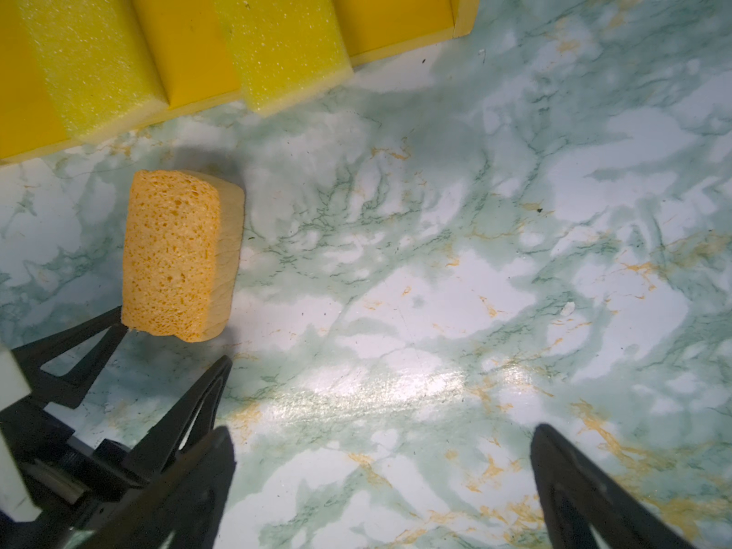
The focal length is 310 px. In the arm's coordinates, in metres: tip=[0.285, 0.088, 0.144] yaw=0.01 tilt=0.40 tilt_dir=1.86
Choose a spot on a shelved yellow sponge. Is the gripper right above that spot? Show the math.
Shelved yellow sponge: pixel (71, 84)
Spot straight below the gripper: (394, 326)
Gap right in the image ≈ -0.216 m
Gap up in the image ≈ 0.155 m
Image right, in the arm's axes = (cos(yaw), sin(yaw)) = (cos(0.01), sin(0.01)) = (1.000, 0.010)
Image up, in the arm's axes = (-sin(yaw), cos(yaw)) = (-0.010, 1.000)
Move = gap right * image right + gap up * image up = -0.216 * (1.000, 0.010) + 0.155 * (-0.010, 1.000) = (-0.218, 0.153) m
Target = tip + move = (0.285, 0.088) + (-0.218, 0.153) = (0.067, 0.241) m
Length of the move = sqrt((-0.218)^2 + 0.153^2) = 0.266 m
Lined up (within 0.02 m)? 0.266 >= 0.02, so no
